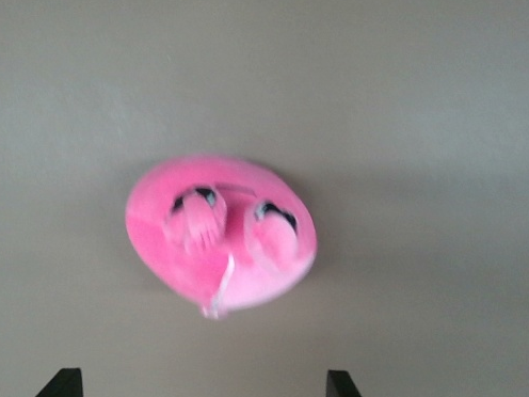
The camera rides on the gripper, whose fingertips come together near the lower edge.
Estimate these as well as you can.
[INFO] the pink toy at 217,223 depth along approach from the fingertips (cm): 15.4
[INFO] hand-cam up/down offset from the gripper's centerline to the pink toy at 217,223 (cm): 6.0 up
